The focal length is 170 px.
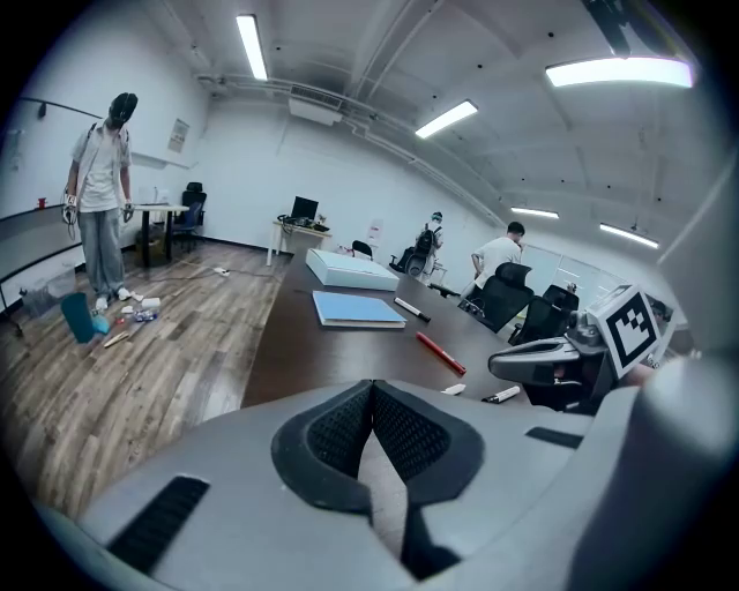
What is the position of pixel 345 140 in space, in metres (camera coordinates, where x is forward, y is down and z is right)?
(2.892, -3.209, -0.523)

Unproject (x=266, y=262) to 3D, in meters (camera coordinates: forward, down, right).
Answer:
(2.781, -0.574, -1.846)

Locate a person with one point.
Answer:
(102,195)

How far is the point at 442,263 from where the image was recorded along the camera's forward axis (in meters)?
4.798

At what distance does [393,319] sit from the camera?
428 mm

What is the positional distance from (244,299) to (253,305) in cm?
15.6

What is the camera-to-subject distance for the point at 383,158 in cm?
326.0

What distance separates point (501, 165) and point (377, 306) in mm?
5051

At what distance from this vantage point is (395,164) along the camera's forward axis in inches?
132.92

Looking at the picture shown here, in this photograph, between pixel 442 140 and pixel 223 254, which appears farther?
pixel 442 140

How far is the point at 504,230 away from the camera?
4711 mm

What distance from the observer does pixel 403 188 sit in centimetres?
365.3

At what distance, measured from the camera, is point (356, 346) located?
1.010 ft

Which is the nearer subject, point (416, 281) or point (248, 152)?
point (416, 281)

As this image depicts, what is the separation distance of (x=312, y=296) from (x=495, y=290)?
4.560 ft

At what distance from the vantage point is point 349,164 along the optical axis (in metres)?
3.126

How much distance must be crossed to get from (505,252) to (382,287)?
1700 mm

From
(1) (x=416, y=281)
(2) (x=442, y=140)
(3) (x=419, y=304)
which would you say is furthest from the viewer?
(2) (x=442, y=140)
